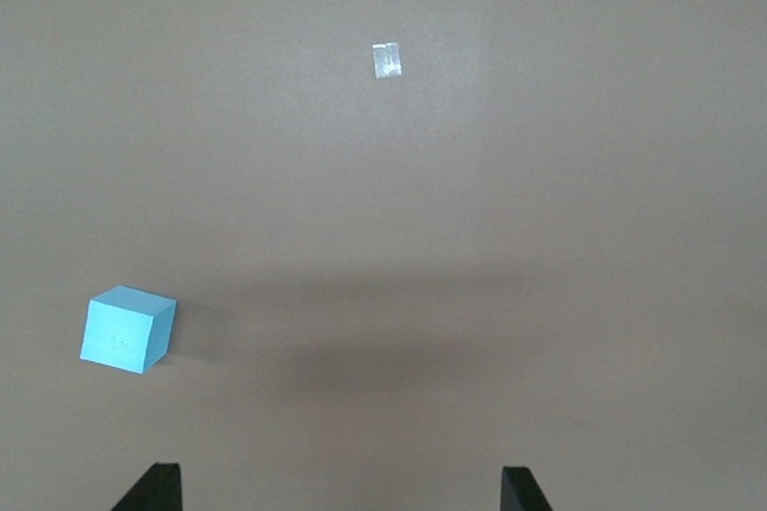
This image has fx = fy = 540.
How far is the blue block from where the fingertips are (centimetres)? 40.9
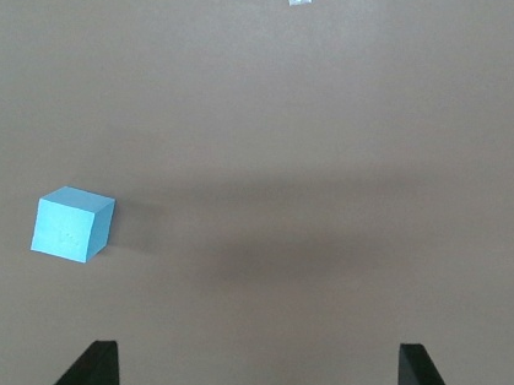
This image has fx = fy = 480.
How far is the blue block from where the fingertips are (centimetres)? 41.1
